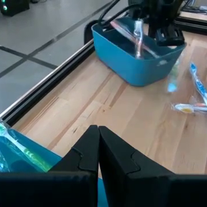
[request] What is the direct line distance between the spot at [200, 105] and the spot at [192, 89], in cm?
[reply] 4.9 centimeters.
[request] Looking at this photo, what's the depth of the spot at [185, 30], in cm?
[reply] 65.8 centimeters.
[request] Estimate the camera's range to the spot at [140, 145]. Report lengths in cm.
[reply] 32.2 centimeters.
